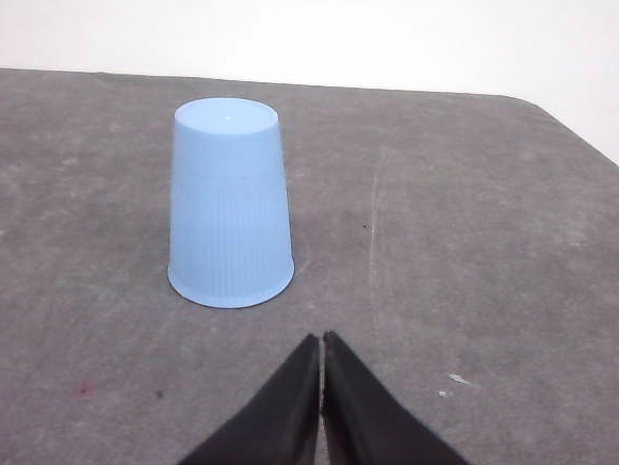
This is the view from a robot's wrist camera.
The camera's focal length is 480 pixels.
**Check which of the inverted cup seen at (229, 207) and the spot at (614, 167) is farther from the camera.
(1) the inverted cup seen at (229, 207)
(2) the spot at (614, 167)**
2

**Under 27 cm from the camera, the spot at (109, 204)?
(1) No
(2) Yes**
1

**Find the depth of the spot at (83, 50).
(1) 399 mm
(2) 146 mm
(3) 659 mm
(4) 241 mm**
3

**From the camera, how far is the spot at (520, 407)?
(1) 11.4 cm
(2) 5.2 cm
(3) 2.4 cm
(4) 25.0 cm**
4

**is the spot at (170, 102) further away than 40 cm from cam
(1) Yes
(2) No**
1

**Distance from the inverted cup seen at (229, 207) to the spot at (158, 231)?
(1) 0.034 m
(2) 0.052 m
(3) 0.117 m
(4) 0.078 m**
3

